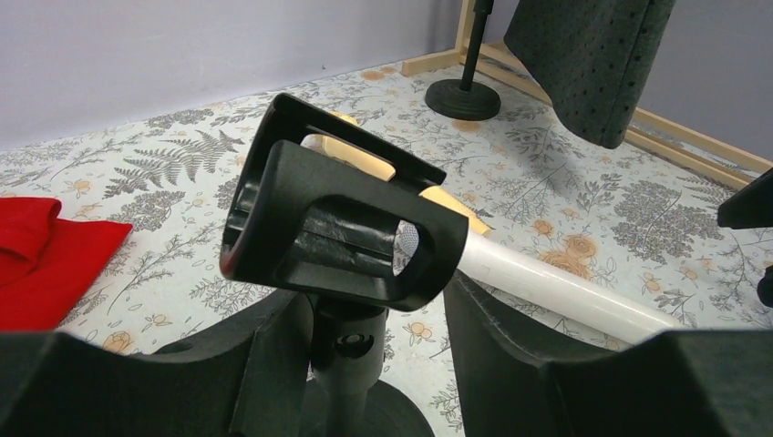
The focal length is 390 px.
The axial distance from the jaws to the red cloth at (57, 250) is 9.6cm.
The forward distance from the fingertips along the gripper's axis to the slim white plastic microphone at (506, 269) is 8.6cm.
